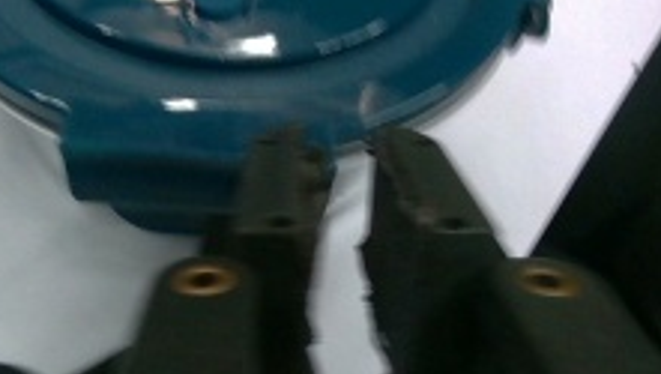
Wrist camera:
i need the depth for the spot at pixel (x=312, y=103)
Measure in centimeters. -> 11.8
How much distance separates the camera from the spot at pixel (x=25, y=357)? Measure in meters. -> 0.155
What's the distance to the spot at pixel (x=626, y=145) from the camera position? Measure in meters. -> 0.288
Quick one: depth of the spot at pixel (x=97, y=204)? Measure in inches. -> 7.1
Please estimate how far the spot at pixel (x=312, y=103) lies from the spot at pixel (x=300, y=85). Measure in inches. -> 0.2
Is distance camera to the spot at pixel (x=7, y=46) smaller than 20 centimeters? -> yes
